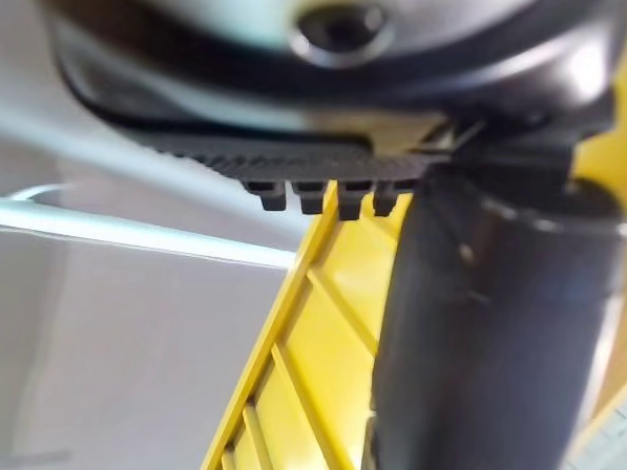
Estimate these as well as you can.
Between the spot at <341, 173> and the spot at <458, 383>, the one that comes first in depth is the spot at <458, 383>.
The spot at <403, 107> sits 43mm from the camera.
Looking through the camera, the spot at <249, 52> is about 40mm away.
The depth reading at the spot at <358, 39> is 39mm.
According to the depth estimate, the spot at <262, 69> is 41mm from the camera.
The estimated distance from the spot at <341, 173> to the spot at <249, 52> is 35mm.
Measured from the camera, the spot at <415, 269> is 55mm away.
